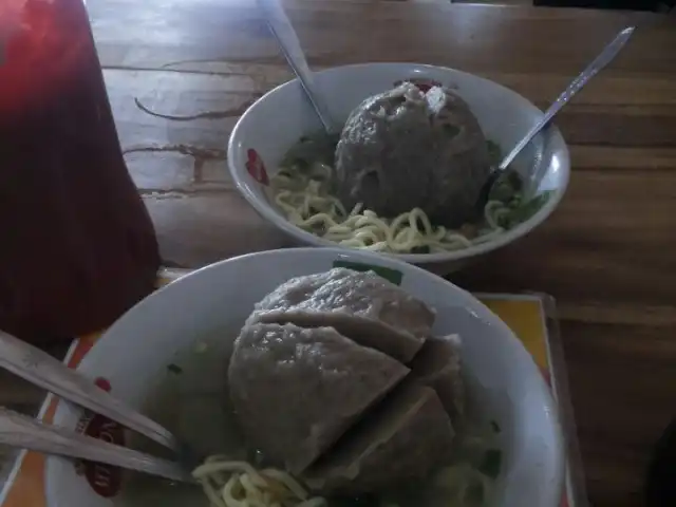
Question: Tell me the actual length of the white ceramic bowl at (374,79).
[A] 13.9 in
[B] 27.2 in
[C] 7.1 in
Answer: C

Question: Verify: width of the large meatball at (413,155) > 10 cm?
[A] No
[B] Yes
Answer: A

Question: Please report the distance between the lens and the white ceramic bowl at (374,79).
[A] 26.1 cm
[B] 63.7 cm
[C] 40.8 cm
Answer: B

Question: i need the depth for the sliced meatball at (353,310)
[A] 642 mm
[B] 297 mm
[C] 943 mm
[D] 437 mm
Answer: D

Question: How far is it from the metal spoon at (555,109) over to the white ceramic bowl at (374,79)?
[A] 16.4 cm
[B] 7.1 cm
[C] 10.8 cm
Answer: C

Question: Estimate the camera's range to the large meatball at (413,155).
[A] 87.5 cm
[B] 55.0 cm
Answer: B

